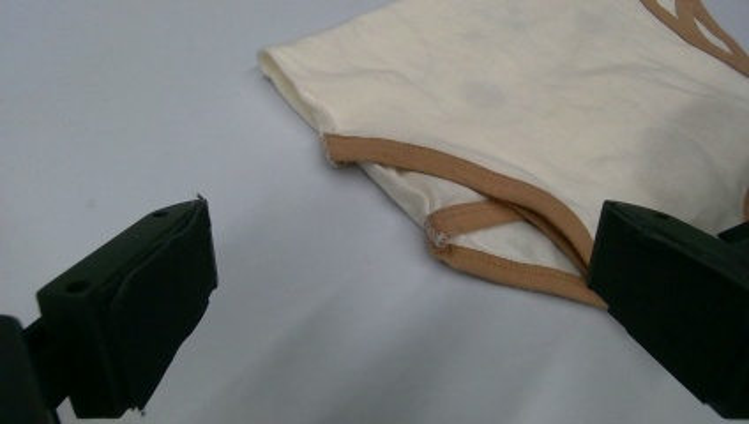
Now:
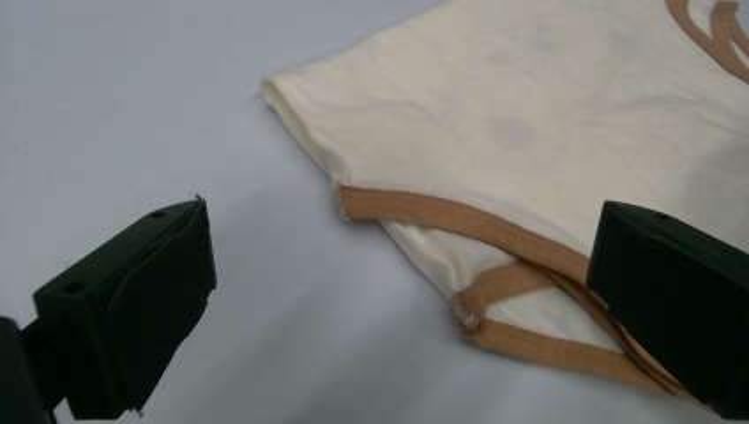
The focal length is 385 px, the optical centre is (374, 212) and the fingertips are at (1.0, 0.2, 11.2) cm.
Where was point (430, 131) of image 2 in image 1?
[408, 93]
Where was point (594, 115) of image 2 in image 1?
[561, 81]
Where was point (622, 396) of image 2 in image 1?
[582, 312]
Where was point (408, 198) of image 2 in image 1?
[387, 144]
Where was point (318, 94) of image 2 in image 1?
[307, 62]
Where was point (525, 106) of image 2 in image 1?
[496, 74]
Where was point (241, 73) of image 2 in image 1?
[235, 52]
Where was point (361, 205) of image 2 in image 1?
[344, 149]
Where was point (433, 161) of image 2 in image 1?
[410, 116]
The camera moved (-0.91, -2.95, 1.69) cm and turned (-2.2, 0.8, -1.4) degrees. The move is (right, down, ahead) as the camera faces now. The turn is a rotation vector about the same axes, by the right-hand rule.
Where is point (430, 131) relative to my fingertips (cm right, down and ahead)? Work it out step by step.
Same point in image 1: (408, 93)
Lens distortion: small
Corrected for the turn = (408, 93) rotated by (2.2, -0.8, 1.4) degrees = (406, 78)
Disparity in y = 78 - 131 = -53 px
Pixels from centre = 78 - 212 = -134 px
Depth = (focal length * move down - pixels from centre * move ahead) / disparity = (385 * (-2.95) - (-134) * 1.69) / (-53) = (-1135.75 - (-226.46)) / (-53) = -909.29 / (-53) = 17.2 cm
Right of the camera = (x - centre x) * depth / focal length = (430 - 374) * 17.2 / 385 = 2.5 cm
Down from the camera = (y - centre y) * depth / focal length = (131 - 212) * 17.2 / 385 = -3.6 cm
Offset = (right, down, depth) - fingertips = (2.5, -3.6, 17.2) - (1.0, 0.2, 11.2) = (1.5, -3.8, 6.0) cm
Is that point where the fingertips would close? no
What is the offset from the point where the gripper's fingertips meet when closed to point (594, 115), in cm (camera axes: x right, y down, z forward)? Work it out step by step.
Same point in image 1: (561, 81)
Lens distortion: small
Corrected for the turn = (561, 81) rotated by (2.2, -0.8, 1.4) degrees = (560, 70)
Disparity in y = 70 - 115 = -45 px
Pixels from centre = 70 - 212 = -142 px
Depth = (focal length * move down - pixels from centre * move ahead) / disparity = (385 * (-2.95) - (-142) * 1.69) / (-45) = (-1135.75 - (-239.98)) / (-45) = -895.77 / (-45) = 19.9 cm
Right of the camera = (x - centre x) * depth / focal length = (594 - 374) * 19.9 / 385 = 11.4 cm
Down from the camera = (y - centre y) * depth / focal length = (115 - 212) * 19.9 / 385 = -5.0 cm
Offset = (right, down, depth) - fingertips = (11.4, -5.0, 19.9) - (1.0, 0.2, 11.2) = (10.4, -5.2, 8.7) cm
Is that point where the fingertips would close? no
